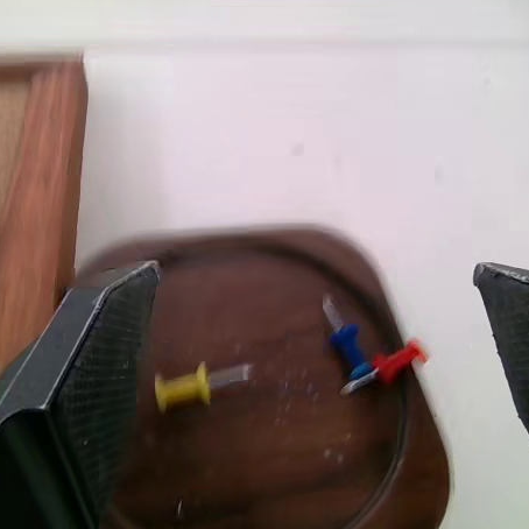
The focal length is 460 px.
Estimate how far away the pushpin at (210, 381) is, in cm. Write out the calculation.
True size ~ 2.6 cm
Edge pixels: (154, 392), (250, 375)
Size in pixels = sqrt((250 - 154)**2 + (392 - 375)**2) = 97 px
Distance = focal length * true size / size in pixels = 460 * 2.6 / 97 = 12.3 cm
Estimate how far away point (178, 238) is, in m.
0.154
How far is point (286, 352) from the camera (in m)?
0.131
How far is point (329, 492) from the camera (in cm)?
11.5
